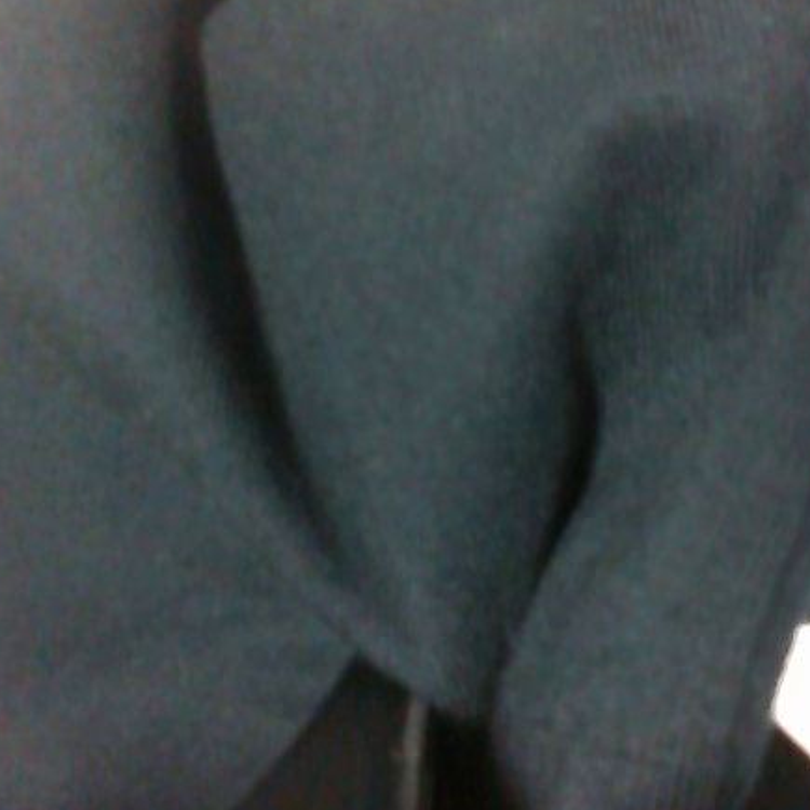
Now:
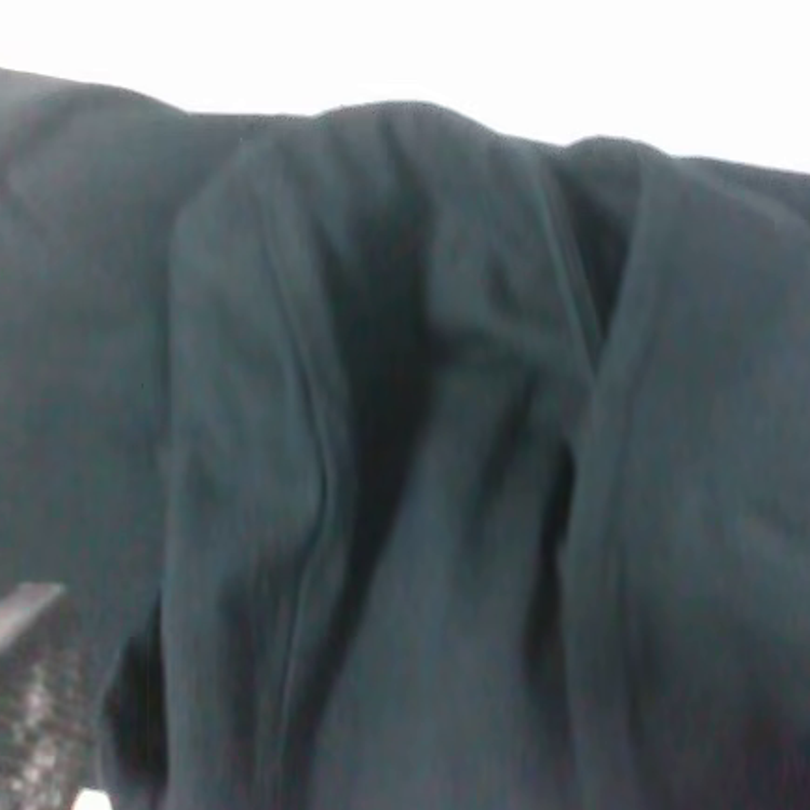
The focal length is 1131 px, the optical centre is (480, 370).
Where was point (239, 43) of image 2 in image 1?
out of view
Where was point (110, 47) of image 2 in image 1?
out of view
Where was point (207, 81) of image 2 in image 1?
out of view
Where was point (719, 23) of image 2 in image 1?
out of view
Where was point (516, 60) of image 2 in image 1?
out of view
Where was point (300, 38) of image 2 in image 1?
out of view
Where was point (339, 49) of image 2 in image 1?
out of view
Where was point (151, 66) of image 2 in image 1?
out of view
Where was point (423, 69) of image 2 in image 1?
out of view
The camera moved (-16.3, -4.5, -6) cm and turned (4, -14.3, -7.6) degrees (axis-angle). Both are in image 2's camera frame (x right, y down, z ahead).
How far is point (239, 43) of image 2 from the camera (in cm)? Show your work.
Match in image 1: out of view, so can't triangulate
Estimated depth: about 27.7 cm
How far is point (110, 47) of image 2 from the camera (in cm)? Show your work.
Match in image 1: out of view, so can't triangulate
Estimated depth: about 27.8 cm
